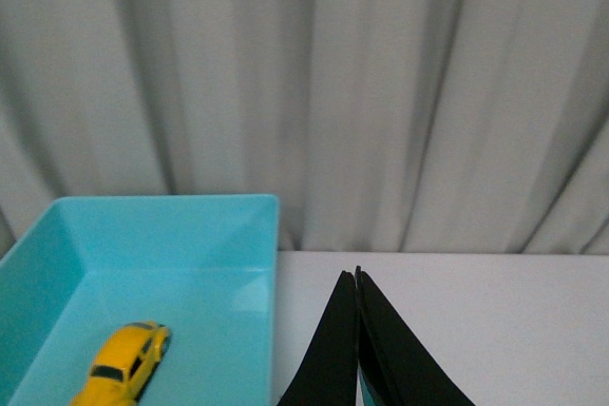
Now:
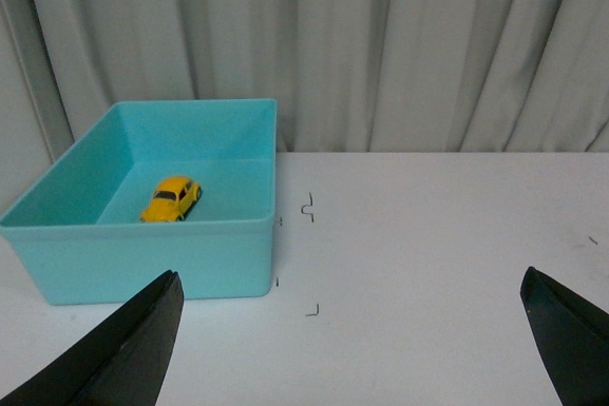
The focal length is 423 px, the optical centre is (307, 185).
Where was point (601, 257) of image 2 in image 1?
out of view
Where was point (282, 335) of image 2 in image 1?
hidden
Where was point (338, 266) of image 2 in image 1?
hidden
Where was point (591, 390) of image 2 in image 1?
on the gripper
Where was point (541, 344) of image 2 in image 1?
on the gripper
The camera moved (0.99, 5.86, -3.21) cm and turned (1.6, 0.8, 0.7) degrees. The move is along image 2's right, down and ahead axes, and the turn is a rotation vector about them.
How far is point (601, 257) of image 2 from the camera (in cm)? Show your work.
Same point in image 1: out of view, so can't triangulate
Estimated depth ≈ 50.0 cm
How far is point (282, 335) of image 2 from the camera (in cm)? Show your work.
Same point in image 1: hidden, so can't triangulate
Estimated depth ≈ 39.6 cm
